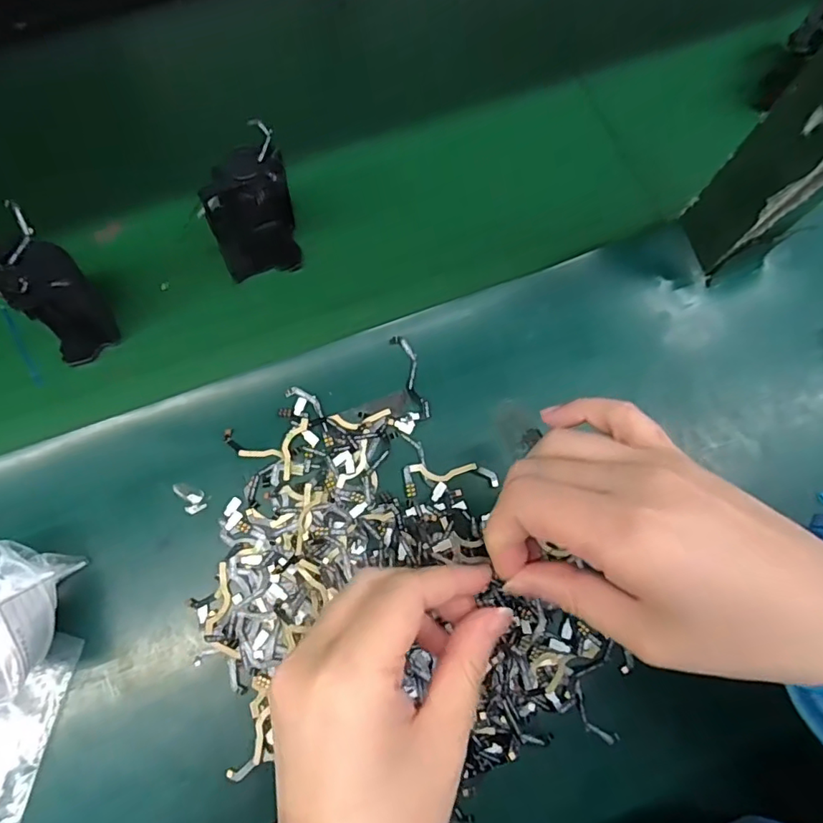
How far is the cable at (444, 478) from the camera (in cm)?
31.0
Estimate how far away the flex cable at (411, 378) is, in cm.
32.4
